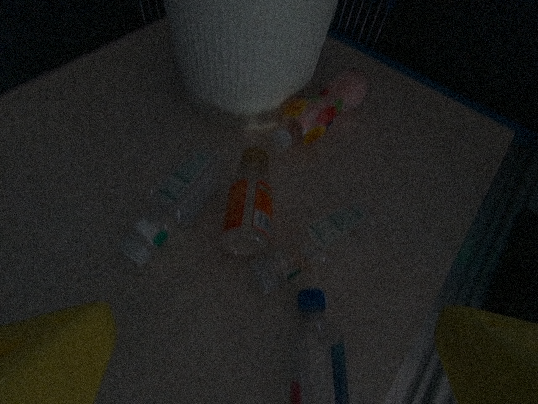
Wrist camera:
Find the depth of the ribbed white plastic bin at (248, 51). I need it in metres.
About 0.415 m.
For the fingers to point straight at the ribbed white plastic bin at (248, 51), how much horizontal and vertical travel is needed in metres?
0.035 m left and 0.054 m up.
